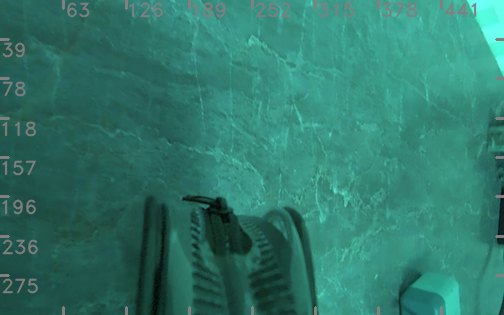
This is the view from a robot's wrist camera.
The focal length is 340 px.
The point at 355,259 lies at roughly 22.7cm from the camera.
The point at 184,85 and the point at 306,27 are 8.8cm apart.
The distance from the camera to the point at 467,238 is 36.5cm.
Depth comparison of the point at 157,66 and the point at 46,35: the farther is the point at 157,66.
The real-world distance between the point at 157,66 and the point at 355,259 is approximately 16.8cm.
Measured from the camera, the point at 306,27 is 19.7cm away.
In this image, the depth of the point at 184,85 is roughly 14.2cm.
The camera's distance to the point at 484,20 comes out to 44.3cm.
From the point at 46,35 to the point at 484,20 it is 49.0cm.
